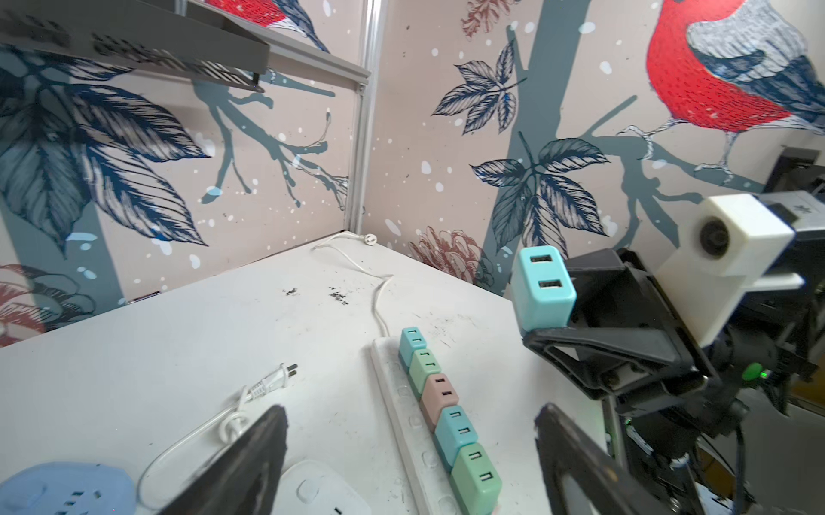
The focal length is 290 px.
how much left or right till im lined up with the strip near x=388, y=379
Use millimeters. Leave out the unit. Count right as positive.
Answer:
-27
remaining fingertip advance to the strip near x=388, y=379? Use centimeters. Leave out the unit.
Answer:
21.6
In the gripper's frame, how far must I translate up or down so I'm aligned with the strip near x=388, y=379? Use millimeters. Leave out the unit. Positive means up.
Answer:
-232
